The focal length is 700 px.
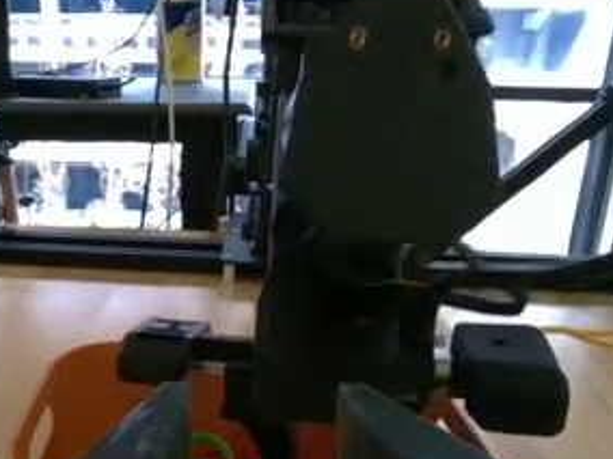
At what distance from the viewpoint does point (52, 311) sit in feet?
2.02

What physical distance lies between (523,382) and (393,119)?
0.12 meters

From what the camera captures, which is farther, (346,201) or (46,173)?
(46,173)

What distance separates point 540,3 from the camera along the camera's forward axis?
2.91 m

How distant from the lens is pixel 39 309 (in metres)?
0.62

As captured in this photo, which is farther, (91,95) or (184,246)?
(91,95)

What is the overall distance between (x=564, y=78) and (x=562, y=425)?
2921 mm

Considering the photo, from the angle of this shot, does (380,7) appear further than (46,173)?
No

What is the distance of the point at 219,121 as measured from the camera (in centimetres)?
109.1

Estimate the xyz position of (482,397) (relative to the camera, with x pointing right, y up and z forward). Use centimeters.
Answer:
(6.5, -6.5, 27.6)

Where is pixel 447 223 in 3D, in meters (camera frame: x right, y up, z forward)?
(0.041, 0.001, 0.221)

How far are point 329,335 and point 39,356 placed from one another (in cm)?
35.1

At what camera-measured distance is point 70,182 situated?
2.86 m

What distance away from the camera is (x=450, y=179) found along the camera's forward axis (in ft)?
0.72

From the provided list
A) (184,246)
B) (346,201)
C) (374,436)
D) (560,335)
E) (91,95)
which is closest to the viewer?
(374,436)

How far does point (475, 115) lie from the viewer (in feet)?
0.72

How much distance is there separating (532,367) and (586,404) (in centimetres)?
28.5

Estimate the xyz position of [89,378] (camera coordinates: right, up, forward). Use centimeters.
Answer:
(-11.6, -8.0, 35.8)

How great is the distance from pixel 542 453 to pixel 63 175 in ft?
8.82

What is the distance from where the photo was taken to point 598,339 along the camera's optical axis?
64.8 centimetres

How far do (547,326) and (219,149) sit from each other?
0.59m

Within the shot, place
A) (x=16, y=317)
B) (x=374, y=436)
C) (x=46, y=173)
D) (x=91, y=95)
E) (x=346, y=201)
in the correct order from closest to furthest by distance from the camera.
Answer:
1. (x=374, y=436)
2. (x=346, y=201)
3. (x=16, y=317)
4. (x=91, y=95)
5. (x=46, y=173)

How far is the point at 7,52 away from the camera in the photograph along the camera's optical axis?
1069 mm
